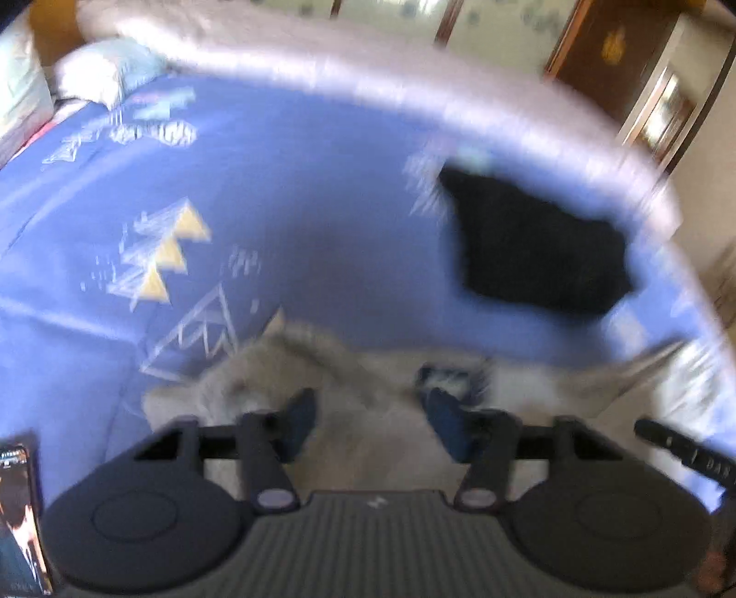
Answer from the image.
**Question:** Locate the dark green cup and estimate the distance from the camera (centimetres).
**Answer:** I can't answer that: there isn't a dark green cup in the photo.

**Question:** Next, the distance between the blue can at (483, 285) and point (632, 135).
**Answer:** I don't see any blue can in this image.

**Question:** At what distance from the camera does point (135, 280) appear?
**Answer:** 23.6 cm

**Question:** Locate a dark folded garment with one point.
**Answer:** (538, 249)

